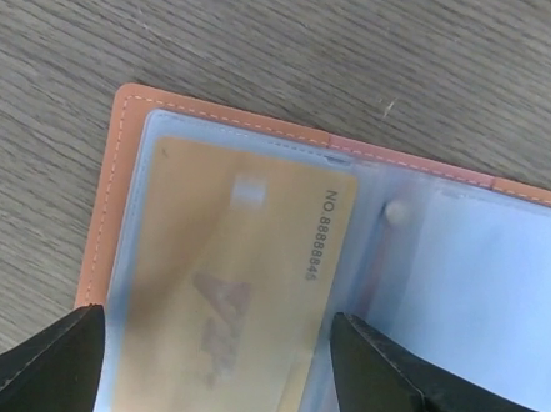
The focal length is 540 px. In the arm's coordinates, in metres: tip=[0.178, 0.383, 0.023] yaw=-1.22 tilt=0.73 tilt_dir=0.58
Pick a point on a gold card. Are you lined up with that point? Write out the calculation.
Gold card: pixel (248, 211)
Where the gripper would land if lowered vertically: (216, 319)
Error right in the image: about 0.009 m
Error up in the image: about 0.031 m
Image right, in the arm's axes = (cos(yaw), sin(yaw)) = (cos(-1.22), sin(-1.22)) = (0.344, -0.939)
Image up, in the arm's axes = (-sin(yaw), cos(yaw)) = (0.939, 0.344)
Move = error right * image right + error up * image up = 0.009 * (0.344, -0.939) + 0.031 * (0.939, 0.344) = (0.032, 0.002) m
New position = tip + move = (0.178, 0.383) + (0.032, 0.002) = (0.210, 0.385) m
Distance to move = sqrt(0.032^2 + 0.002^2) = 0.032 m
Lined up (within 0.02 m)? 0.032 >= 0.02, so no
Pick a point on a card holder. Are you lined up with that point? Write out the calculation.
Card holder: pixel (530, 292)
Where the gripper would land if lowered vertically: (216, 319)
Error right in the image: about 0.082 m
Error up in the image: about 0.012 m
Image right, in the arm's axes = (cos(yaw), sin(yaw)) = (cos(-1.22), sin(-1.22)) = (0.344, -0.939)
Image up, in the arm's axes = (-sin(yaw), cos(yaw)) = (0.939, 0.344)
Move = error right * image right + error up * image up = 0.082 * (0.344, -0.939) + 0.012 * (0.939, 0.344) = (0.039, -0.073) m
New position = tip + move = (0.178, 0.383) + (0.039, -0.073) = (0.217, 0.310) m
Distance to move = sqrt(0.039^2 + (-0.073)^2) = 0.083 m
Lined up (within 0.02 m)? 0.083 >= 0.02, so no
